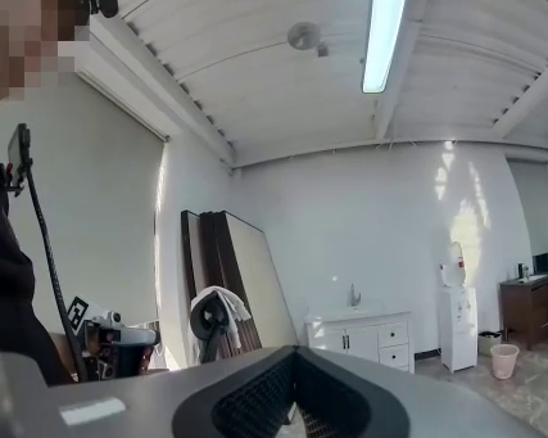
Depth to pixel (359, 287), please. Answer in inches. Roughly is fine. 78in.
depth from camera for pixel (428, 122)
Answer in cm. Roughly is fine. 203cm.
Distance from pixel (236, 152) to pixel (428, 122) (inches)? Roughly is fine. 104in.
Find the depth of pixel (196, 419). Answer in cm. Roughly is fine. 4cm.
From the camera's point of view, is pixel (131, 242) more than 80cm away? Yes.
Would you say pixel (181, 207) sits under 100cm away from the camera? No.
